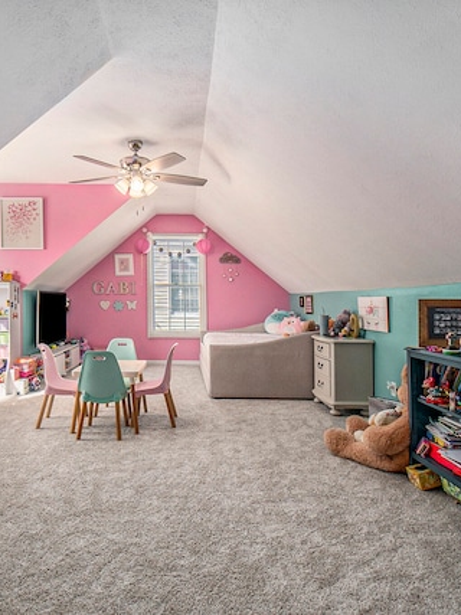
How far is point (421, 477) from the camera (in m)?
2.545
